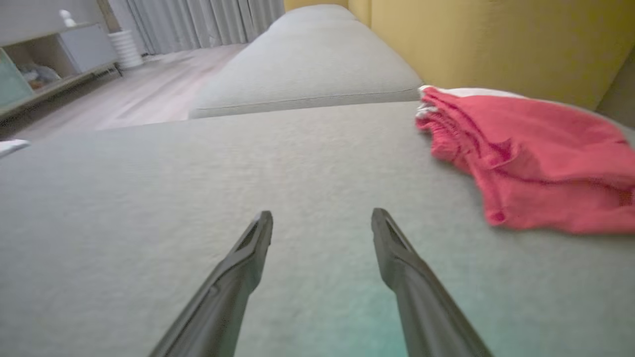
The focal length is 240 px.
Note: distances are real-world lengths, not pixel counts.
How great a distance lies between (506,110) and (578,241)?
11.4 centimetres

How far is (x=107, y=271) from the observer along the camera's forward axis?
0.530 ft

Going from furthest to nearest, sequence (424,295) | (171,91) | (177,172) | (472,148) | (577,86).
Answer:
(171,91) → (577,86) → (177,172) → (472,148) → (424,295)

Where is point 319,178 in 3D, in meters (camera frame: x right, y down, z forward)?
(0.002, -0.017, 0.212)

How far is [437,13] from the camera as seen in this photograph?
1.668 feet

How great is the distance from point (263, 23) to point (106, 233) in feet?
12.165

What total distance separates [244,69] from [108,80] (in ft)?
9.145

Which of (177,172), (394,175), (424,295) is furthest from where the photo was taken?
(177,172)

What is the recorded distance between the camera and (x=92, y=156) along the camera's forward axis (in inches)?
11.53

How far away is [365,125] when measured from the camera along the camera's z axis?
0.938ft

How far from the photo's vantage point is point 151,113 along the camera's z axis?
4.984 ft

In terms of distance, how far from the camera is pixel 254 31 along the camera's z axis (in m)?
3.132

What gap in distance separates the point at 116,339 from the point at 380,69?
24.50 inches

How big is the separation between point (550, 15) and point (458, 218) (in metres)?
0.444

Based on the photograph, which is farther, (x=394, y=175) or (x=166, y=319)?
(x=394, y=175)

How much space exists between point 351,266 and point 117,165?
10.96 inches

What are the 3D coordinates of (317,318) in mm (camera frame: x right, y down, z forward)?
(0, 65, 131)

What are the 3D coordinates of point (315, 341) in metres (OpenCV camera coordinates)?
(-0.001, 0.073, 0.124)

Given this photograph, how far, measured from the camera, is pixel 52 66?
6.334ft

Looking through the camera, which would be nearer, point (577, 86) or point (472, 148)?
point (472, 148)

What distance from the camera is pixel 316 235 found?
6.62 inches

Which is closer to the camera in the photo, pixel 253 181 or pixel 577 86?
pixel 253 181

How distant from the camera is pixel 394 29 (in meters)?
0.839
